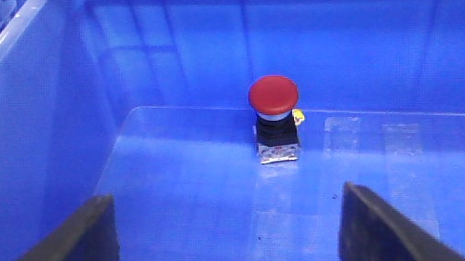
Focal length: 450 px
- How far are the fingers' ends from the red button? Reply in plain English.
- It's 228 millimeters.
